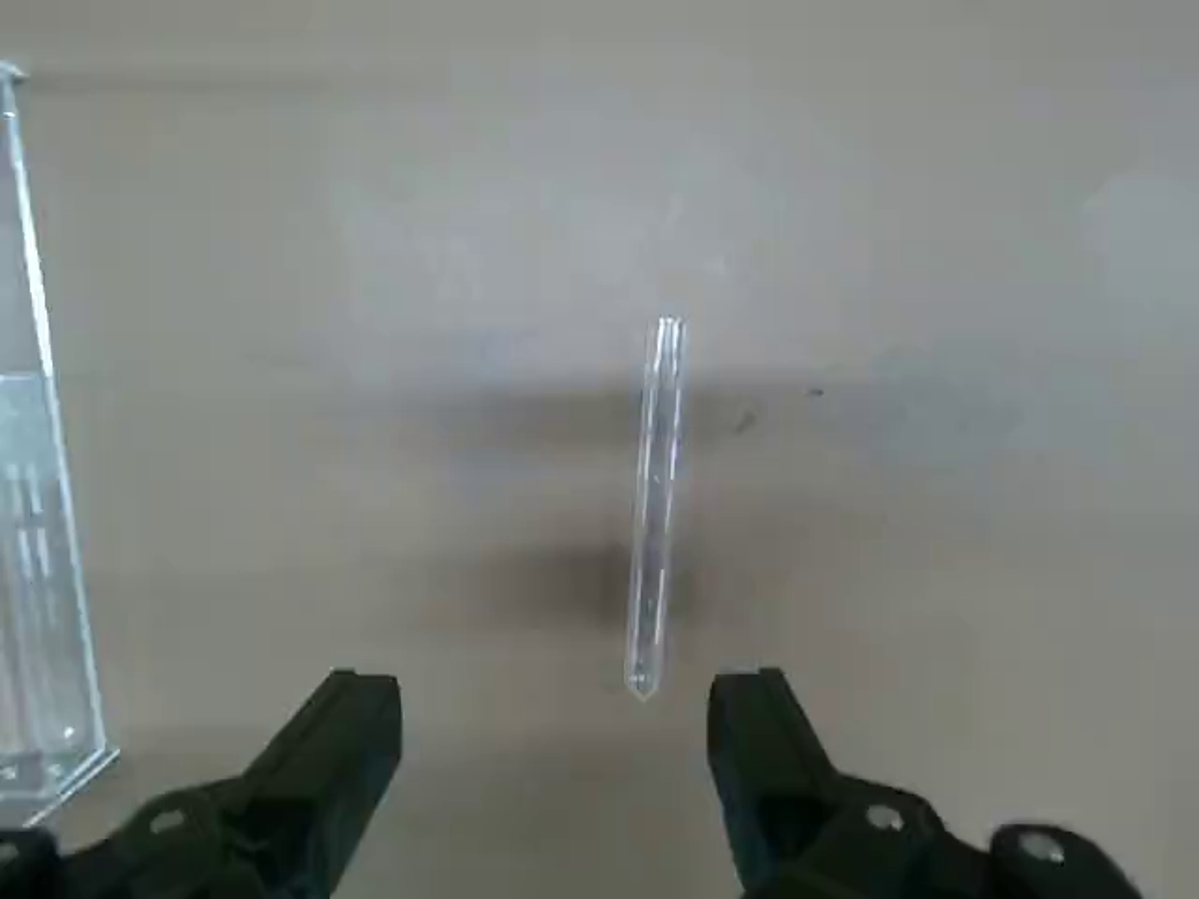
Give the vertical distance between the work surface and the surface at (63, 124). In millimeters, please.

0 mm

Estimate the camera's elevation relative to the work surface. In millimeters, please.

326 mm

